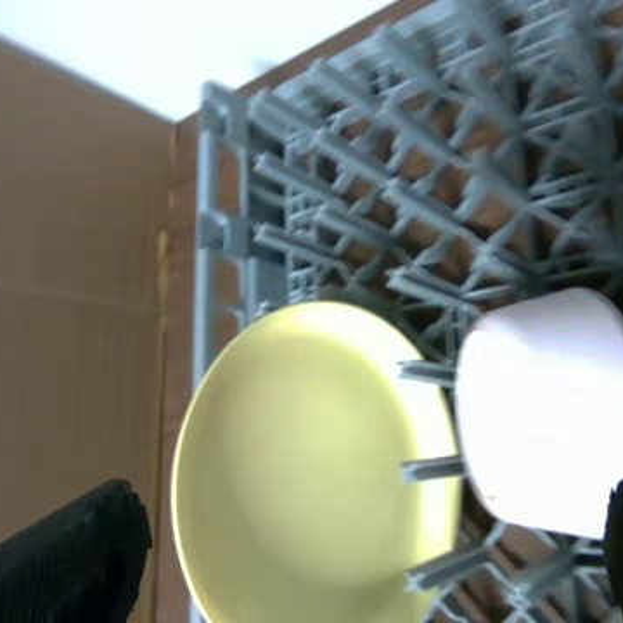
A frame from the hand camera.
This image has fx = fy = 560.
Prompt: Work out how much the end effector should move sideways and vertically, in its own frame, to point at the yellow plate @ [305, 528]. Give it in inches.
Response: left by 1.2 inches, down by 6.4 inches

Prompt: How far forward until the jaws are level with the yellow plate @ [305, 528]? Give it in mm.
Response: about 146 millimeters

